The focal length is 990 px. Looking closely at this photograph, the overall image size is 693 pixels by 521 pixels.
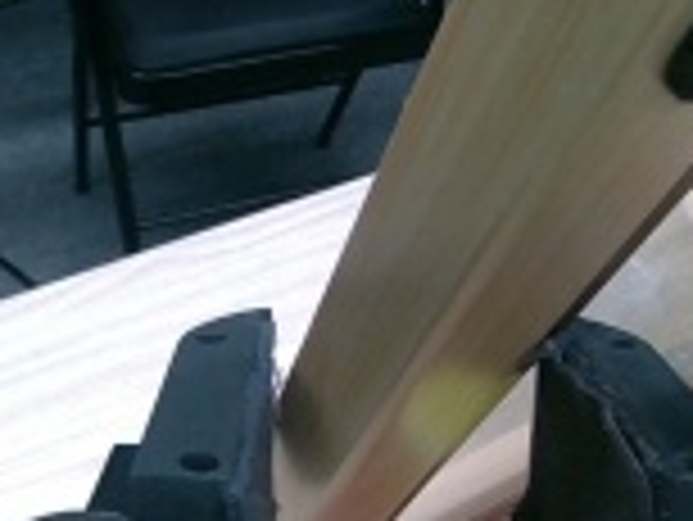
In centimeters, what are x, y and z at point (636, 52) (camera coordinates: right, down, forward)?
(1.6, -1.1, 5.5)

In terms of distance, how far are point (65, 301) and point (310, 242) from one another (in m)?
0.12

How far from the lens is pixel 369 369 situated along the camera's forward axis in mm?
90

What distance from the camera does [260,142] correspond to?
5.795 ft

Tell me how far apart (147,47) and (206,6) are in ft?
0.35

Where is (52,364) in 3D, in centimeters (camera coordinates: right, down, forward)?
(-12.7, 4.5, 42.1)

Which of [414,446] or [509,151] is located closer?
[509,151]

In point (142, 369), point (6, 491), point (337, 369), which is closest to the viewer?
point (337, 369)

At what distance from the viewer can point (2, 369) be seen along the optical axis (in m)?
0.42

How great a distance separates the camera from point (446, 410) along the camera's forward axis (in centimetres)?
9.4

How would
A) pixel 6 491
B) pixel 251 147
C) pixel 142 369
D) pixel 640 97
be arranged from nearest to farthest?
1. pixel 640 97
2. pixel 6 491
3. pixel 142 369
4. pixel 251 147

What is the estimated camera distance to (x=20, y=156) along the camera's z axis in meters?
1.70

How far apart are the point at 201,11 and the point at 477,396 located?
1156 millimetres

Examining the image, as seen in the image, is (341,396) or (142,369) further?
(142,369)

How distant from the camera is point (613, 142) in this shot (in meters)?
0.06

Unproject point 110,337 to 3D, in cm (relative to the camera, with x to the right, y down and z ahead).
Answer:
(-10.5, 3.5, 43.7)

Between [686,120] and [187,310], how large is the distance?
40.4cm

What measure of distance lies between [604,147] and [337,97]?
66.80 inches

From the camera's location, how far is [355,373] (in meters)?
0.09

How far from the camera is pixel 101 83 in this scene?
1149 mm

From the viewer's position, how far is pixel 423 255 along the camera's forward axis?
7.8 centimetres

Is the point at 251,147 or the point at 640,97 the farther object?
the point at 251,147

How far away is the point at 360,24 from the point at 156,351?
839 mm
